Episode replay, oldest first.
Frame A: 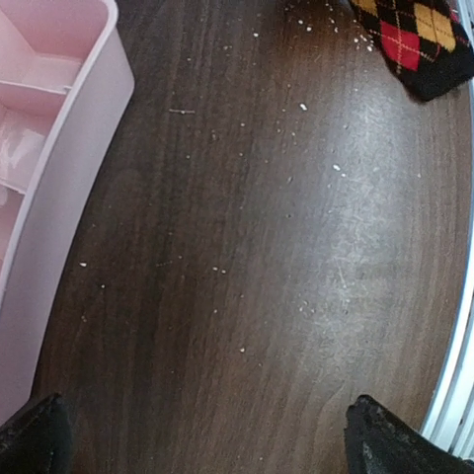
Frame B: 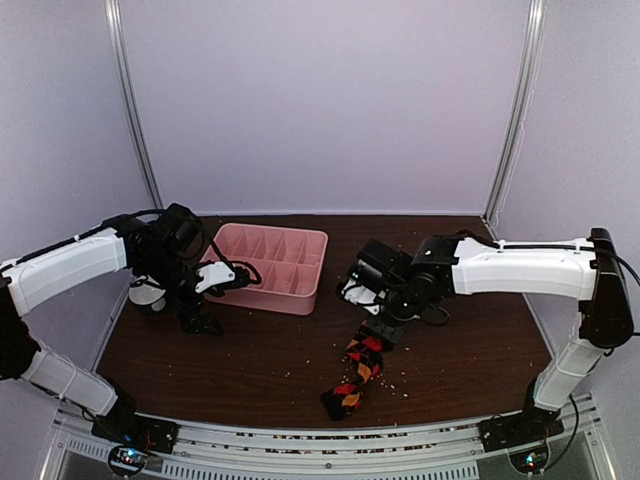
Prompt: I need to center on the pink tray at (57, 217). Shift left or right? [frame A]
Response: Left

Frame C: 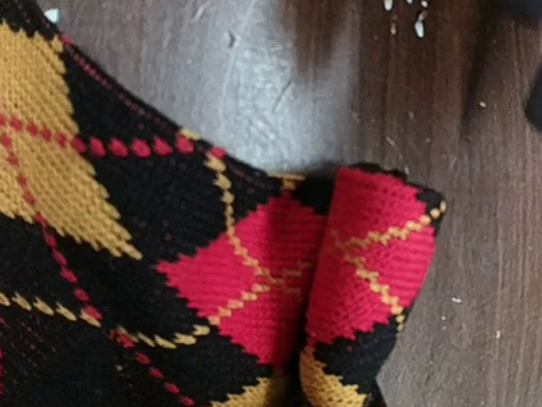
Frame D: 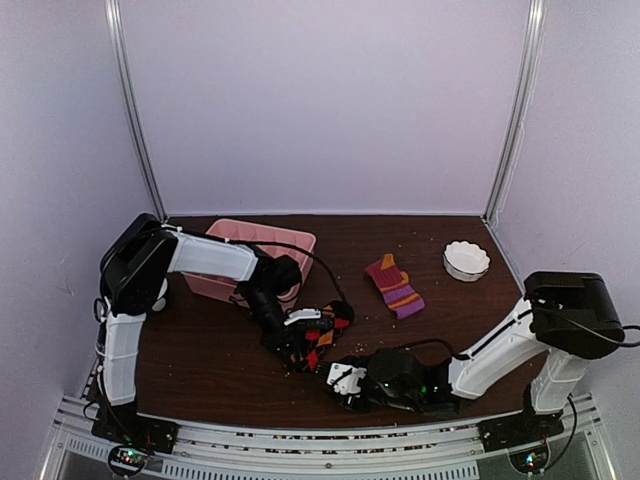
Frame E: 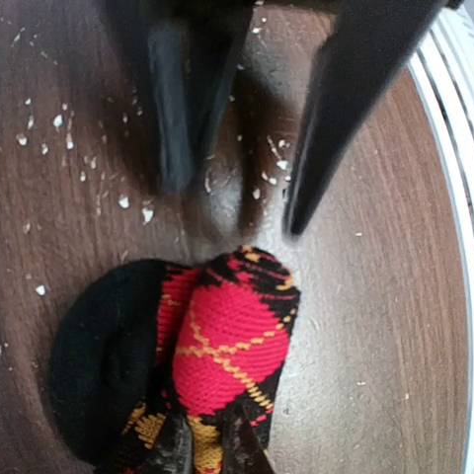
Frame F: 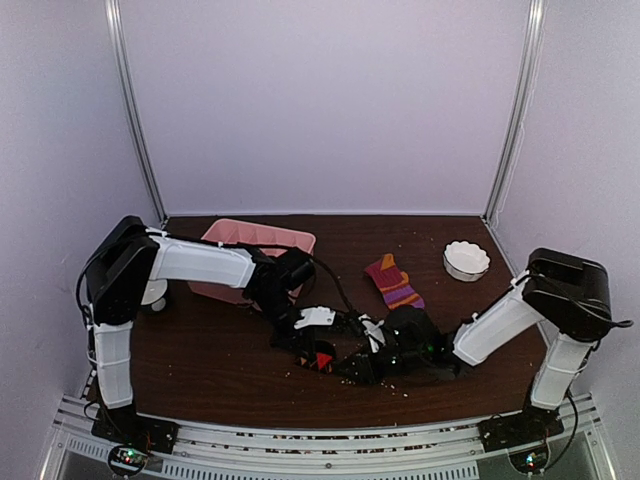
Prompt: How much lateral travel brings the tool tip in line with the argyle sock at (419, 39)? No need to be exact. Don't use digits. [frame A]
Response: Right by seventeen centimetres

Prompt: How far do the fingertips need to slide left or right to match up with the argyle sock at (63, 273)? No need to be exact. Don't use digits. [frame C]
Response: Left by five centimetres

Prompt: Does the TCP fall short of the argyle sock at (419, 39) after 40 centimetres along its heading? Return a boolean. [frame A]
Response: False

